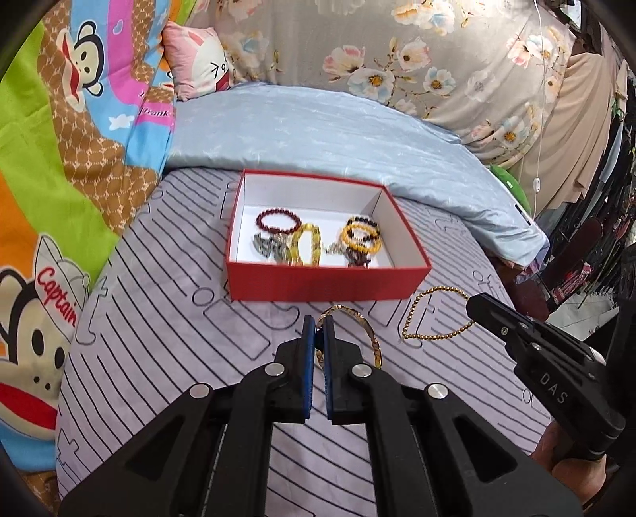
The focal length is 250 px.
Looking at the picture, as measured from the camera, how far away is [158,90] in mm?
474

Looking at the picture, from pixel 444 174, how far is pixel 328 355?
0.726 meters

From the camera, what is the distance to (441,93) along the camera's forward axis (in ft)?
2.981

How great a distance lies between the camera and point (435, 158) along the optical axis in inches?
28.42

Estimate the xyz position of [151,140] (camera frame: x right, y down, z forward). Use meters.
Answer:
(-0.339, -0.242, 0.371)

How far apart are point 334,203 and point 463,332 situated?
28.6 cm

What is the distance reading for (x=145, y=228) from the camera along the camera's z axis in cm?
29.5

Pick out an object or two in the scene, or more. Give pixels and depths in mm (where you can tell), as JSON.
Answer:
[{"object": "thin gold bangle", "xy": [368, 324]}, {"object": "bright cartoon blanket", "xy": [60, 159]}, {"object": "floral cover", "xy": [417, 52]}, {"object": "pale blue quilt", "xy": [318, 131], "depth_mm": 596}, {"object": "red box", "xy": [326, 284], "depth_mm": 256}]

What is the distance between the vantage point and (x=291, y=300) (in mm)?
273

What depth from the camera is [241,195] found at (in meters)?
0.315

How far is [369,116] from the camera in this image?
2.932 feet

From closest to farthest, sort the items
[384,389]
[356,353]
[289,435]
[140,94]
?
1. [384,389]
2. [356,353]
3. [289,435]
4. [140,94]

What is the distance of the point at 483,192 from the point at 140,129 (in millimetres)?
989

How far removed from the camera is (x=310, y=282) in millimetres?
248

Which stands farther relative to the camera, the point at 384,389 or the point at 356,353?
the point at 356,353

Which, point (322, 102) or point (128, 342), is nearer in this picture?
point (128, 342)

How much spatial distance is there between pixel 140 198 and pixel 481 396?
61.4cm

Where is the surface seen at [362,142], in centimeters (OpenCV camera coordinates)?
(12.2, -31.9, 61.3)
